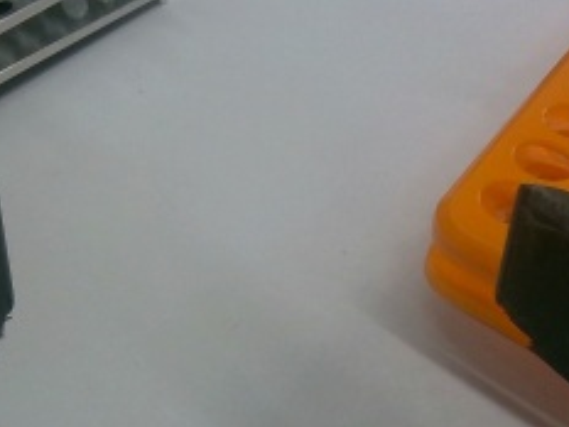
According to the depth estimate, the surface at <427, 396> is 180 mm from the camera.
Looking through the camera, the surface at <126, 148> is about 266 mm away.
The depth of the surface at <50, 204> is 243 mm.
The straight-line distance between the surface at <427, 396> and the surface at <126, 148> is 179 mm.
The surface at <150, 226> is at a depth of 231 mm.
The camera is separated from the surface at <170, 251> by 222 mm.
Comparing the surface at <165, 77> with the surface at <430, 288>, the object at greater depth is the surface at <165, 77>.
